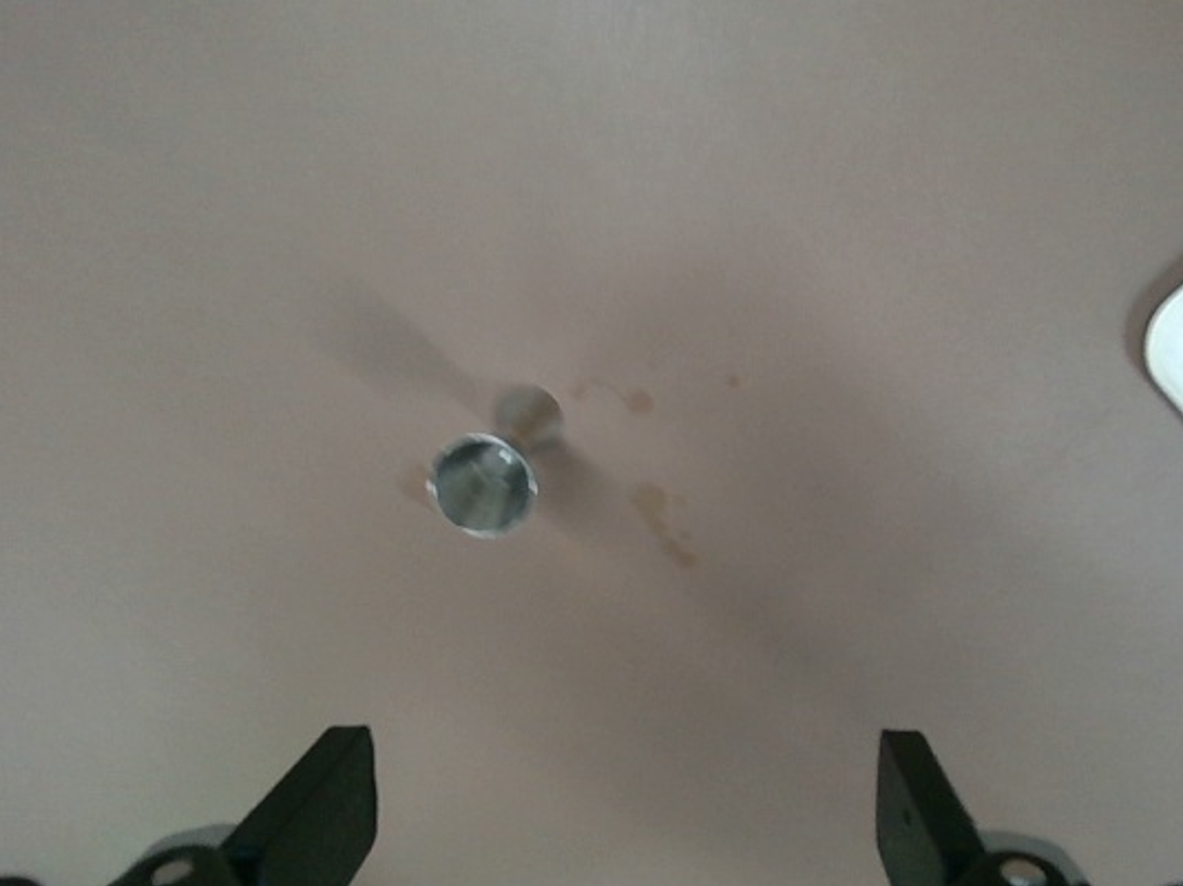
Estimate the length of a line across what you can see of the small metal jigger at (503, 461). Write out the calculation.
Physical span: about 3.8 cm
Opposite edges: (476, 434), (536, 493)
Span in pixels = sqrt((536 - 476)^2 + (493 - 434)^2) = 84 px
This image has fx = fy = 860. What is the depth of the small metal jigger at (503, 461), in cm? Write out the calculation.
Distance = focal length * physical span / span in pixels = 860 * 3.8 / 84 = 38.9 cm
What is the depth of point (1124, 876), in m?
0.598
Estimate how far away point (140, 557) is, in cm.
52.8
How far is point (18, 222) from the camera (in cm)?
46.3
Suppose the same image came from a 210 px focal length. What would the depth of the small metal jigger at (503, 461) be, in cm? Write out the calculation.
Distance = focal length * physical span / span in pixels = 210 * 3.8 / 84 = 9.5 cm
